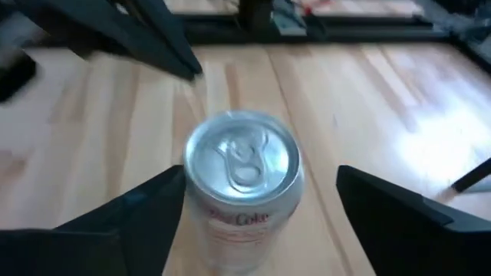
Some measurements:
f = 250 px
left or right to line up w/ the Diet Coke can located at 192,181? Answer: Left, I think.
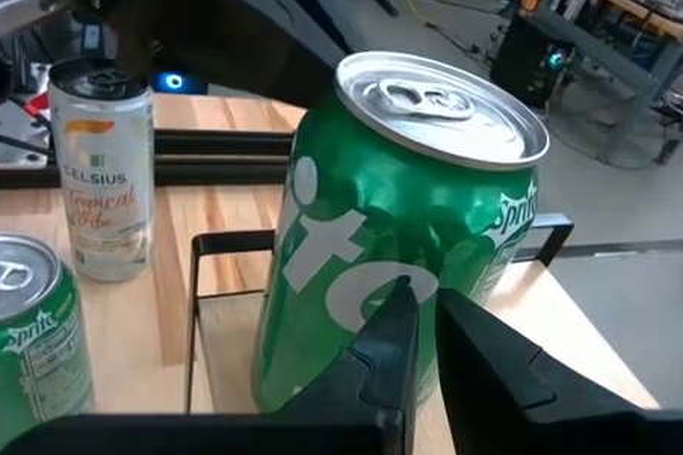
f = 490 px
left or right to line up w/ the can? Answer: Left, I think.
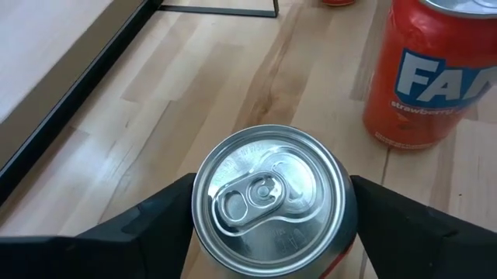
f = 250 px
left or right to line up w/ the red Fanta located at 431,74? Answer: Right, I think.
